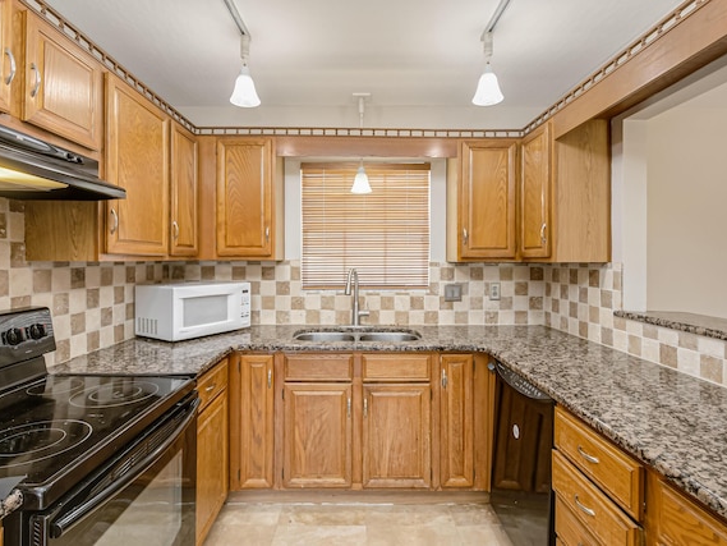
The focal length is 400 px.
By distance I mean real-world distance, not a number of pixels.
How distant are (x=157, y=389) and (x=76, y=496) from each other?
536 mm

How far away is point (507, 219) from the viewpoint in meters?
2.43

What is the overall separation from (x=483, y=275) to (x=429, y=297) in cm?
40

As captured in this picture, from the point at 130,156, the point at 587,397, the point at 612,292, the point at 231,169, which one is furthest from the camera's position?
the point at 231,169

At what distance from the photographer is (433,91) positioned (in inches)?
97.1

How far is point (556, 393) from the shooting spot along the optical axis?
1.35 m

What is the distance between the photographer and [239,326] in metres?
2.40

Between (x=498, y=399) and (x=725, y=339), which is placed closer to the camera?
(x=725, y=339)

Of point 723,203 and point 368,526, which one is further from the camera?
point 723,203

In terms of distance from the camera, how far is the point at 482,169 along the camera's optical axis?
243 centimetres

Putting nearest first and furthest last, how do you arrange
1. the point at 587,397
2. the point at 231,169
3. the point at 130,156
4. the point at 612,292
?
the point at 587,397
the point at 130,156
the point at 612,292
the point at 231,169

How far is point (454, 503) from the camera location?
220 cm

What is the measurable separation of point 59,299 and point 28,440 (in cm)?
89

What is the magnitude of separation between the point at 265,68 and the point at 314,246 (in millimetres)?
1118

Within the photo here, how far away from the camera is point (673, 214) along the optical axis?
8.72ft

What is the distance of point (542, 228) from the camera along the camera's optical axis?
214 cm

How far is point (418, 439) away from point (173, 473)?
49.0 inches

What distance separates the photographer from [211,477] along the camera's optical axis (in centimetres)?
186

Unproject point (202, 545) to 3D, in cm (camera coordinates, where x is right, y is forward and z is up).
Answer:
(-75, 187, -127)

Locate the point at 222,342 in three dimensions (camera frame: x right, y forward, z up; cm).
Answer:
(-76, 216, -37)

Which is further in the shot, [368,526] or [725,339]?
[368,526]

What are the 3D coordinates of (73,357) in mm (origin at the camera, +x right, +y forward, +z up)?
(-1313, 1810, -381)

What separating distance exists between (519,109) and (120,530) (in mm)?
2987
